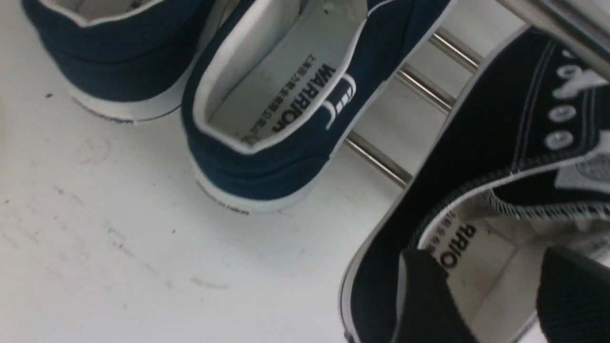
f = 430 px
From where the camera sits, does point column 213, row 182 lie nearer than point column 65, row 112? yes
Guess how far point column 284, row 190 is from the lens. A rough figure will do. 19 cm
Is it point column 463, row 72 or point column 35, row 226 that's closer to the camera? point column 35, row 226
